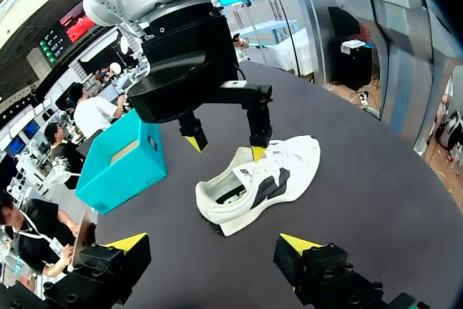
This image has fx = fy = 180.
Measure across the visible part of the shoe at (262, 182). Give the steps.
Physical span ≈ 12.7 cm
Edges: (242, 146), (274, 204)
Apparent span = √((274 - 242)² + (204 - 146)²) = 66 px
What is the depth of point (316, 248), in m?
0.072
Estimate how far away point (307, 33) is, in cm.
129.5
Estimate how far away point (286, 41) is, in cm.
168.0
